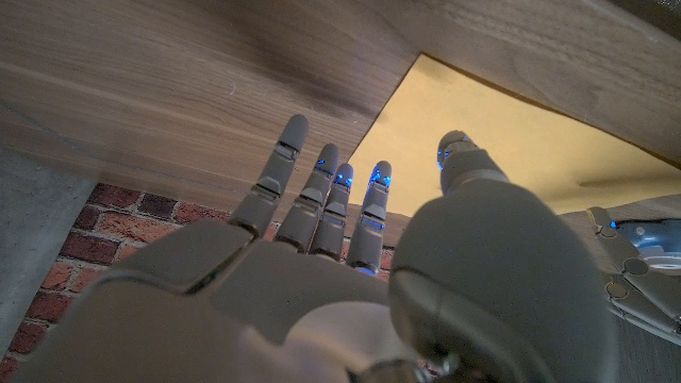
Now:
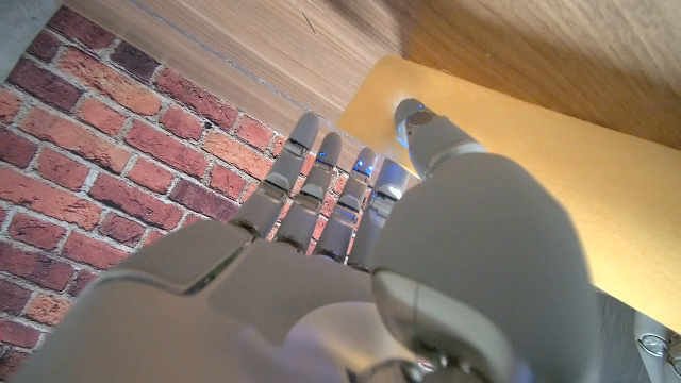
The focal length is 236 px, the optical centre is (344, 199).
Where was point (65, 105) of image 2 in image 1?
[106, 259]
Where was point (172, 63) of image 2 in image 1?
[186, 198]
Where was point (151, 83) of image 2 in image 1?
[172, 218]
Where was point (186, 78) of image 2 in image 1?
[199, 205]
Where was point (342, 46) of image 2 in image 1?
hidden
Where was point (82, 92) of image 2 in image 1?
[119, 243]
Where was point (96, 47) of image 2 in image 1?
[126, 205]
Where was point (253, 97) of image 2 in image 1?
hidden
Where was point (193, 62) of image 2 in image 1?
[206, 195]
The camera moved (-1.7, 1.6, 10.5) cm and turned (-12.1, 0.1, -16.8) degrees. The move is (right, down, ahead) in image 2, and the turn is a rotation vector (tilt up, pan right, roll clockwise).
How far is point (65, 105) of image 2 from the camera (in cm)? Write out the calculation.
Same point in image 1: (106, 259)
Lens distortion: small, but non-square pixels can throw off triangulation
Depth ≈ 52.6 cm
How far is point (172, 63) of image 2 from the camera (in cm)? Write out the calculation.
Same point in image 1: (186, 198)
Lens distortion: small, but non-square pixels can throw off triangulation
Depth ≈ 52.6 cm
